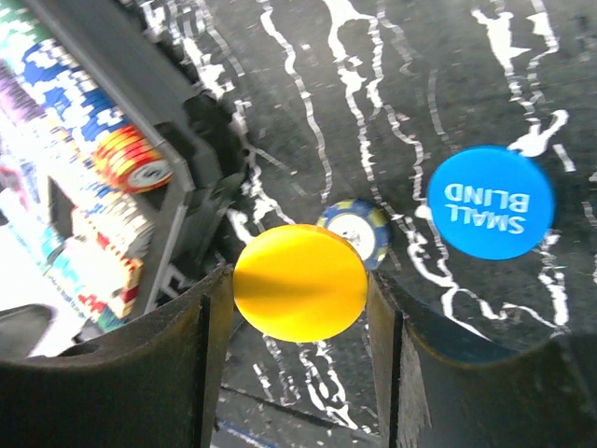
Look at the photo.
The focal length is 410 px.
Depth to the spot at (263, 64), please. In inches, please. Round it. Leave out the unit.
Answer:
8
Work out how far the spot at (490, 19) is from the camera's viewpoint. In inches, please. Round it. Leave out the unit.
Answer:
5
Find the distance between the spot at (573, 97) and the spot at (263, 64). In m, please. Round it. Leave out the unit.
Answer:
0.14
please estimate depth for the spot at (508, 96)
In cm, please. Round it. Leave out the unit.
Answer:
15
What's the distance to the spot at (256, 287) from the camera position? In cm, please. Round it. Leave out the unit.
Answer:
15
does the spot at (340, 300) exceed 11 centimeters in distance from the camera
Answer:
Yes.
